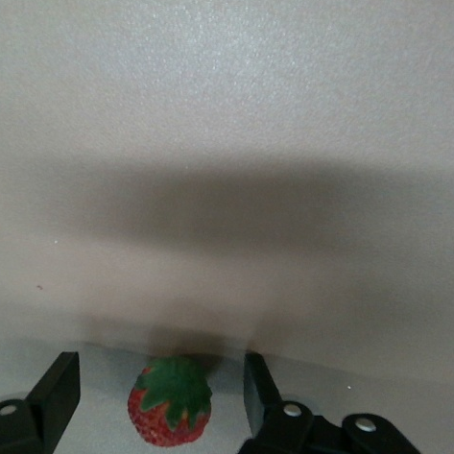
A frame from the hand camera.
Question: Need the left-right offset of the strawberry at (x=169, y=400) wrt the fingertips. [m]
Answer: right: 0.005m

